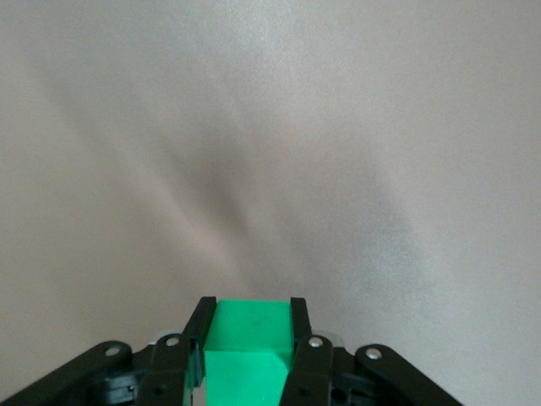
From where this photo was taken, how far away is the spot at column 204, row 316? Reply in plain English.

Roughly 0.139 metres.

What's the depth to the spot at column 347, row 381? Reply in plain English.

Roughly 0.106 metres.

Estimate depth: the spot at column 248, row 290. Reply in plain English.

Somewhere near 0.233 metres.

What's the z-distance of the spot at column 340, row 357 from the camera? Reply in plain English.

Estimated at 0.116 metres.

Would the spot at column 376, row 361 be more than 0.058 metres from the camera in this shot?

yes

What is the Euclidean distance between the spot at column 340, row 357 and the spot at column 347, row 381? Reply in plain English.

Around 0.010 metres.

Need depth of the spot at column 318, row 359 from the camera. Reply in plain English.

0.107 metres or so.

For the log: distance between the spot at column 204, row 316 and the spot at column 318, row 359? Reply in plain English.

Roughly 0.054 metres in a straight line.

